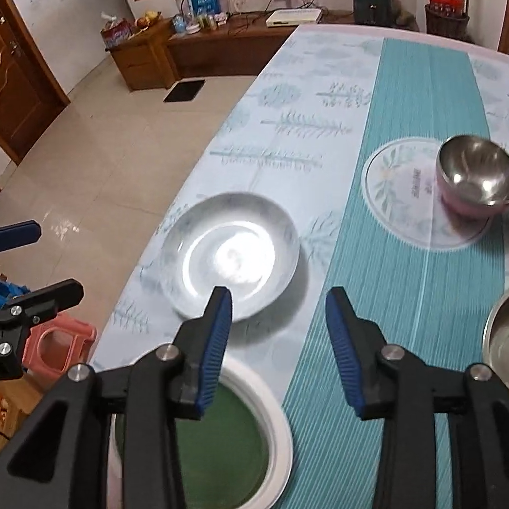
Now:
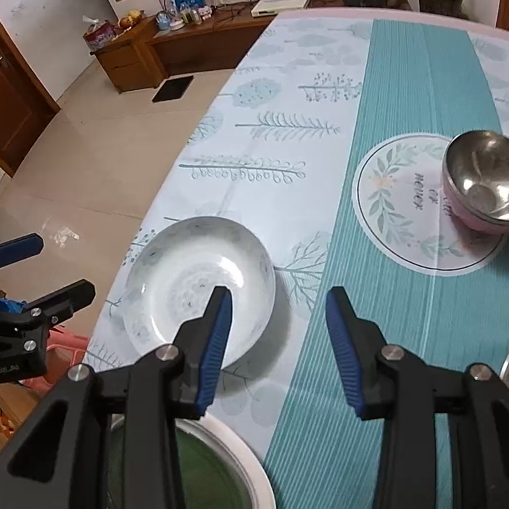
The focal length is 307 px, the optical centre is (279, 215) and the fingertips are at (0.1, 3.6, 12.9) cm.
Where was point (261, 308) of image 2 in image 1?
[284, 267]
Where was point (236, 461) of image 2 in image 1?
[256, 405]
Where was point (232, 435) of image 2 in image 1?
[254, 380]
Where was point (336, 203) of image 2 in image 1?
[347, 189]
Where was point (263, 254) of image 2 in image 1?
[288, 224]
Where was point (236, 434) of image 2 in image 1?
[258, 378]
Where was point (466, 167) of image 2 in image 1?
[456, 164]
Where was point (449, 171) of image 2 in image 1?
[442, 167]
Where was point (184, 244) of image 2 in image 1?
[217, 215]
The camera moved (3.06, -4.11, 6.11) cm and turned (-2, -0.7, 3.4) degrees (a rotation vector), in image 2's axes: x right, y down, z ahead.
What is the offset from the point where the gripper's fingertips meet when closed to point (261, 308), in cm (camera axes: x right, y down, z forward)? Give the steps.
In image 1: (284, 267)
Lens distortion: small
Without the rotation = (284, 267) rotated by (2, 0.7, -3.4) degrees = (290, 256)
Parallax in y = 256 − 308 = -52 px
Pixels from centre = 256 − 215 = 41 px
Depth = (focal length × move down − pixels from centre × move ahead) / parallax = (307 × (-4.11) − 41 × 6.11) / (-52) = (-1261.77 − 250.51) / (-52) = -1512.28 / (-52) = 29.1 cm
Right of the camera ≈ -1.8 cm
Down from the camera ≈ 9.1 cm
From the fingertips = (right, down, depth) − fingertips = (-1.8, 9.1, 29.1) − (0.1, 3.6, 12.9) = (-1.9, 5.5, 16.2) cm
Between the fingers? no
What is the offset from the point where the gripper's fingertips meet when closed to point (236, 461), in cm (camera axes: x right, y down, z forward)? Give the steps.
In image 1: (256, 405)
Lens distortion: too large to triangulate
Depth ≈ 20.2 cm
Right of the camera ≈ -3.8 cm
Down from the camera ≈ 21.7 cm
From the fingertips = (right, down, depth) − fingertips = (-3.8, 21.7, 20.2) − (0.1, 3.6, 12.9) = (-3.9, 18.1, 7.3) cm
Between the fingers? no
